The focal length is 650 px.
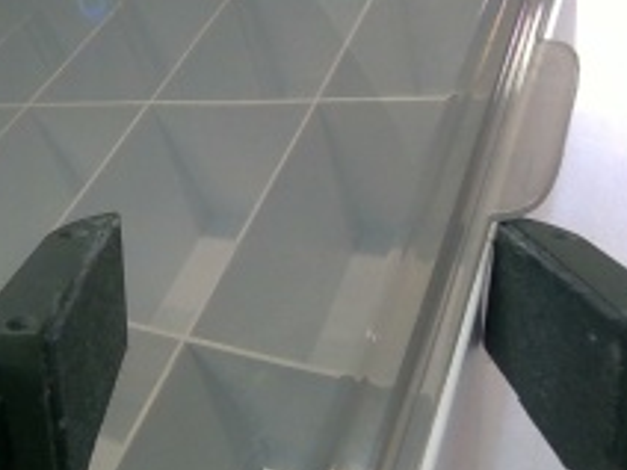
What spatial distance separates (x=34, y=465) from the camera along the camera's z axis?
6.8 cm

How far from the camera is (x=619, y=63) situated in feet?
0.79

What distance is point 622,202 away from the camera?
0.655 feet

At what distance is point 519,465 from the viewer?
155 mm

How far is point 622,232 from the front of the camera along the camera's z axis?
0.632ft

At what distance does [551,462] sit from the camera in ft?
0.51

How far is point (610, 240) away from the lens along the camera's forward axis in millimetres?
192

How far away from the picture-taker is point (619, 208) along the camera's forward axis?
0.20 meters
